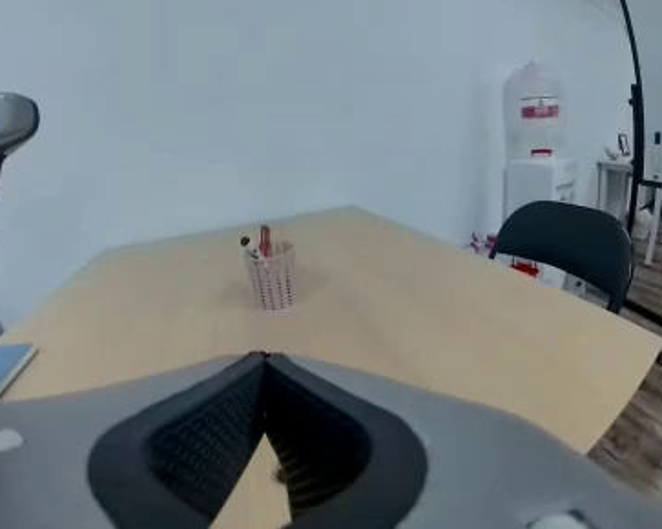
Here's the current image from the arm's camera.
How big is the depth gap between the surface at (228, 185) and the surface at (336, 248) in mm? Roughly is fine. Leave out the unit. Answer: 231
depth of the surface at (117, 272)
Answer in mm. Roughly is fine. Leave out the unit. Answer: 592
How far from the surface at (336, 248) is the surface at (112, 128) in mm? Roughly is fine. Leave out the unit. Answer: 850
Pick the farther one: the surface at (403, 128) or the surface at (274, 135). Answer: surface at (403, 128)
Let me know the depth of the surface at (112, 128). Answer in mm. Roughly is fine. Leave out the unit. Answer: 670
